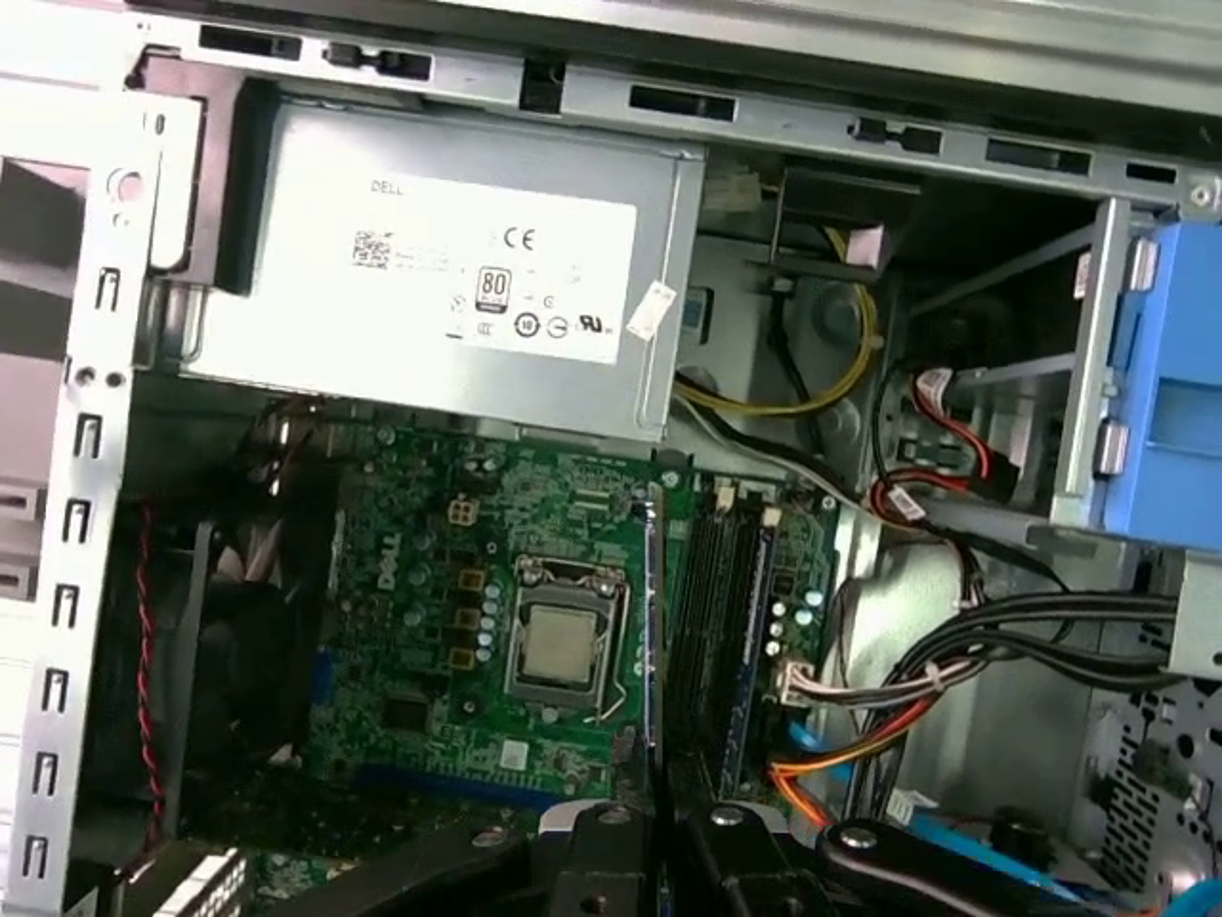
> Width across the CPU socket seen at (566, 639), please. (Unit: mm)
50
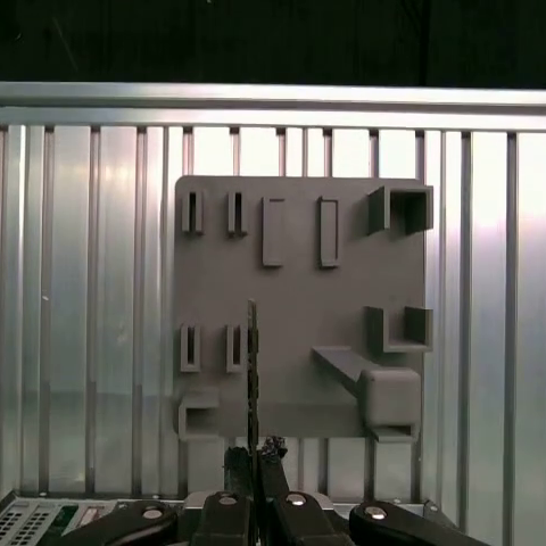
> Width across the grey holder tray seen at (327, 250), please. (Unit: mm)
197
